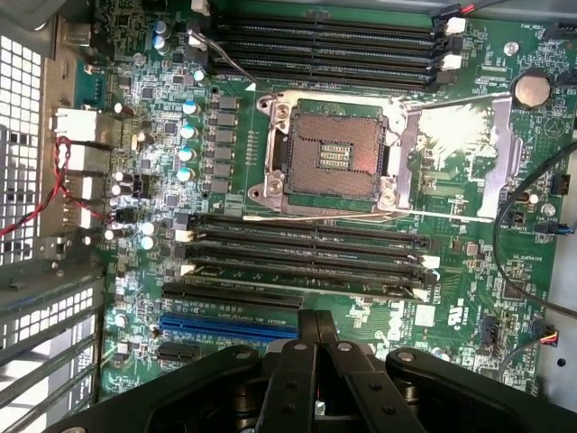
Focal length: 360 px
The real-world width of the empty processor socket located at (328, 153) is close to 61 millimeters.
